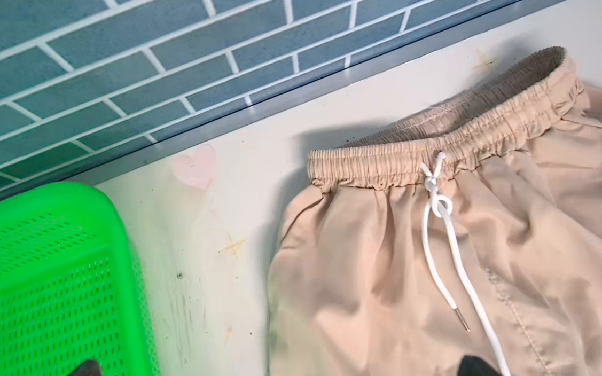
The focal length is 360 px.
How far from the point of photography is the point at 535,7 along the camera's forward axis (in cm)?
41.6

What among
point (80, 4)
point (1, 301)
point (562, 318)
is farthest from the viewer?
point (1, 301)

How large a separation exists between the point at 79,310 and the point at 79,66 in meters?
0.232

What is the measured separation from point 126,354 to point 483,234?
1.066 ft

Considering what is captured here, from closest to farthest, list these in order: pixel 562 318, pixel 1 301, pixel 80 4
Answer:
pixel 80 4 → pixel 562 318 → pixel 1 301

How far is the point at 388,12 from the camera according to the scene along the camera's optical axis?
0.355 metres

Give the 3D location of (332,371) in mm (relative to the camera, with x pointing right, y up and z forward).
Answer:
(27, -156, 343)

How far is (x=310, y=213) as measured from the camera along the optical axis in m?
0.377

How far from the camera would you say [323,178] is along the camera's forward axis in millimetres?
381

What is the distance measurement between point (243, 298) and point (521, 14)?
0.425m

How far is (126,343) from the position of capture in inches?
10.46

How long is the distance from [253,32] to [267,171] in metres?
0.139

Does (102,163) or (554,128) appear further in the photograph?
(102,163)

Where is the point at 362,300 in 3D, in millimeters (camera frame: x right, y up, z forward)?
(57, -100, 355)

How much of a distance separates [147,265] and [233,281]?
0.094 metres

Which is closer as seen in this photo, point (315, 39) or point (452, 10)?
point (315, 39)

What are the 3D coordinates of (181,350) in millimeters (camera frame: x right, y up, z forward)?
(-117, -146, 355)

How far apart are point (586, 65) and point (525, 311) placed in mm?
254

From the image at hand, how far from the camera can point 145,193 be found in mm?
393

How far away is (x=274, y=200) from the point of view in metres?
0.383

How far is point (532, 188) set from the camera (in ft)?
1.208

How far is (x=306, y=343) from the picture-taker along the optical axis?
1.146 ft

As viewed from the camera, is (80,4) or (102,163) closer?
(80,4)
